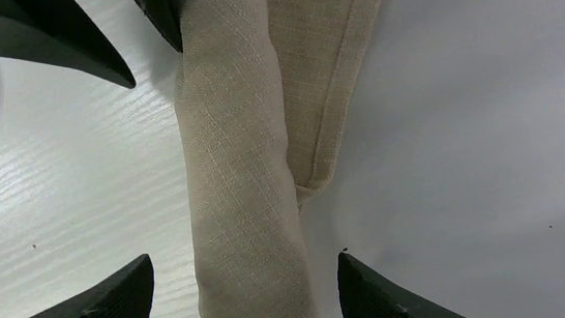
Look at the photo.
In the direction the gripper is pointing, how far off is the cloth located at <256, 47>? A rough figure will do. It's 5 cm.
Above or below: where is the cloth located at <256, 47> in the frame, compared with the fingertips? The cloth located at <256, 47> appears above the fingertips in the frame.
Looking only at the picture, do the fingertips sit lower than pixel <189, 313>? No.
